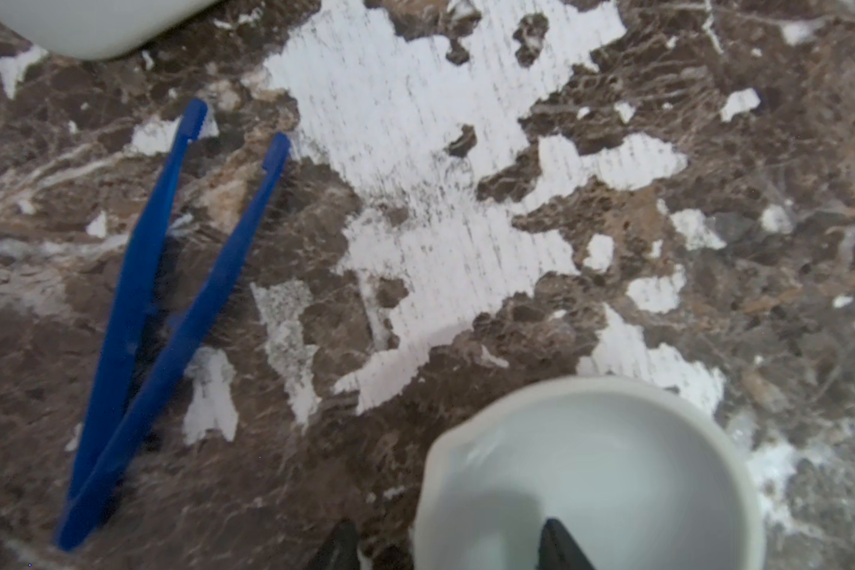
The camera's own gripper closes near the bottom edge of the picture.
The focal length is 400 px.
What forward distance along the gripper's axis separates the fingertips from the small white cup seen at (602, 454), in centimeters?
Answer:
Roughly 0.8 cm.
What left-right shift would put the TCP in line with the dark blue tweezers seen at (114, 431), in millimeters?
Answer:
Just about 80 mm to the left.
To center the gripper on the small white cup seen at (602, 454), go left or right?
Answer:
It's right for the small white cup seen at (602, 454).
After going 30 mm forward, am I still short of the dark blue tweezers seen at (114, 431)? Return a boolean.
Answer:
False
